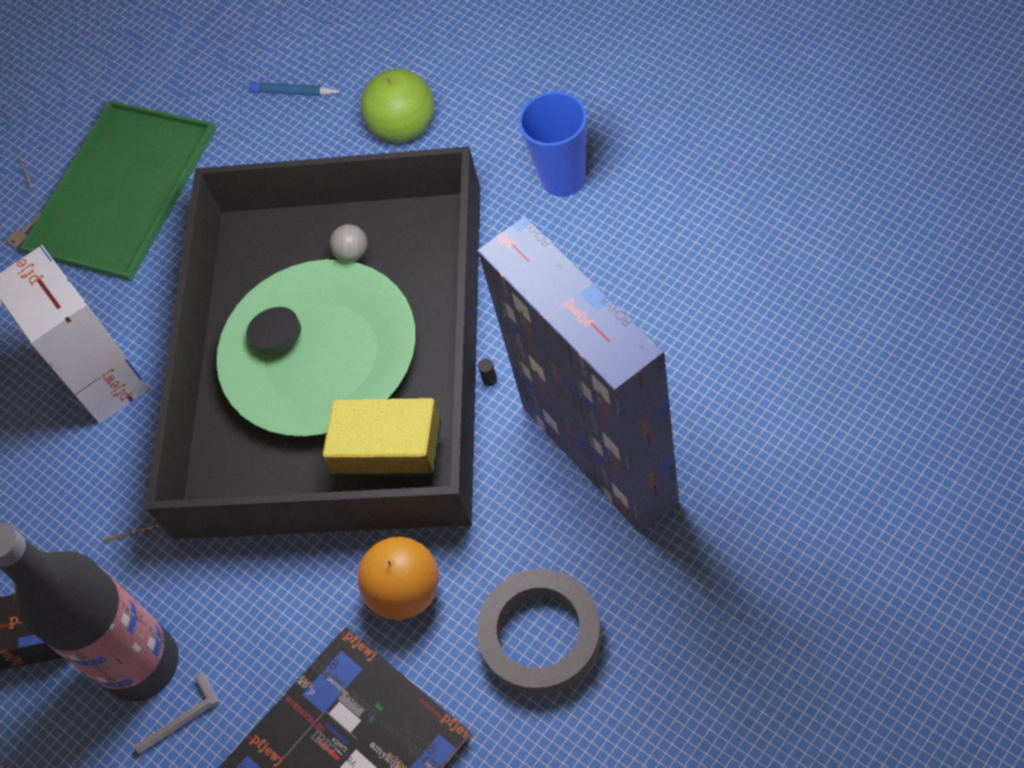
1. What's the camera depth reading for the spot at pixel (371, 88)? Roughly is fine.
1.6 m
2. Give me the depth of the sponge located at (382, 438). Roughly is fine.
1.4 m
3. Camera-wise, the tray located at (120, 189) or the box located at (584, 372), which is closer?
The box
4. Estimate, in the real 3D scene, the distance from the box located at (584, 372) to the tray located at (120, 189). Roughly is fine.
0.7 m
5. What distance separates the cap located at (273, 330) from the camera? Roughly is fine.
1.5 m
6. Measure how far the sponge located at (382, 438) and the cap located at (273, 330) are from each other. Roughly is fine.
0.2 m
